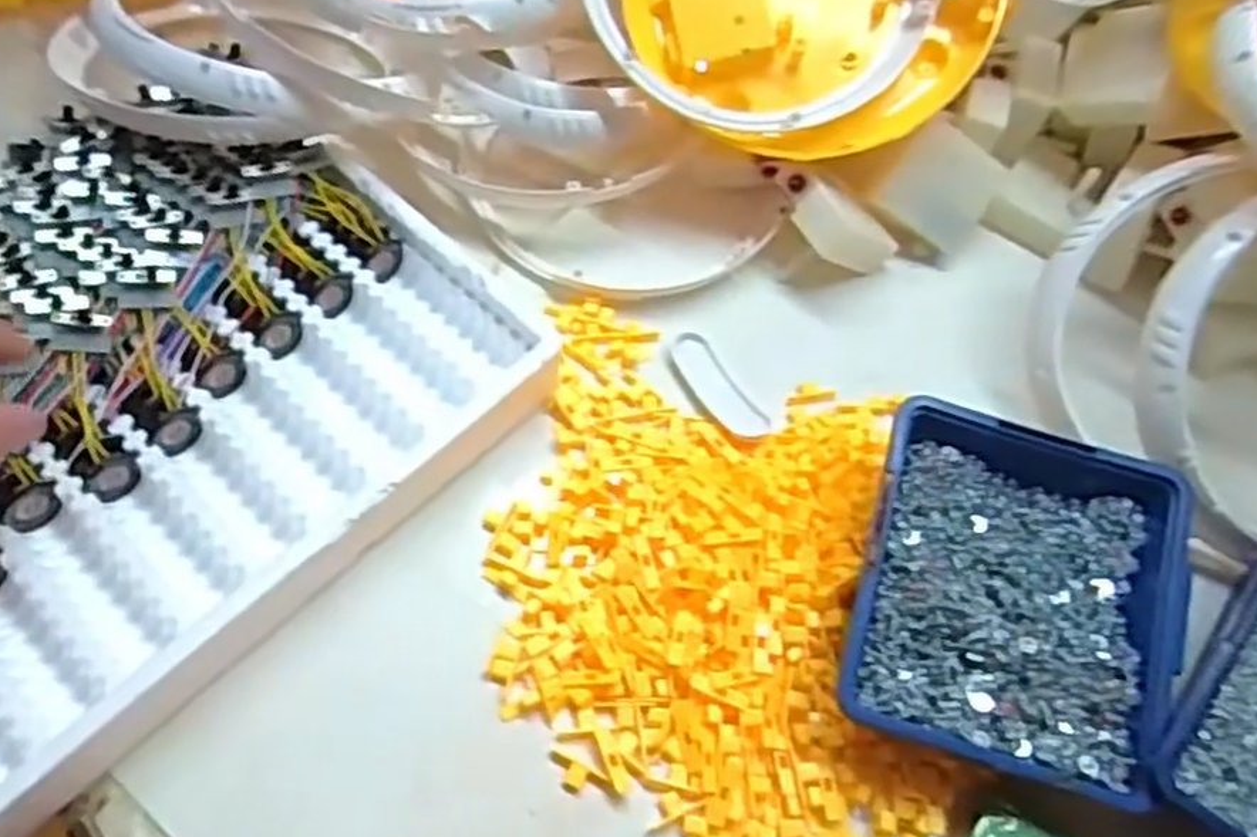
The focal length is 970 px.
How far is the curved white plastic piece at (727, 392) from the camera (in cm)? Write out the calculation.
Edges: (674, 336), (757, 437)
True size ≈ 6.4 cm
Size in pixels = √((757 - 674)² + (437 - 336)²) = 131 px
Distance from the camera = focal length × true size / size in pixels = 970 × 6.4 / 131 = 47.4 cm
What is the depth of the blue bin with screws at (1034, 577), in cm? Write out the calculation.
Edges: (1063, 438), (987, 768)
True size ≈ 13.8 cm
Size in pixels = √((1063 - 987)² + (768 - 438)²) = 339 px
Distance from the camera = focal length × true size / size in pixels = 970 × 13.8 / 339 = 39.5 cm
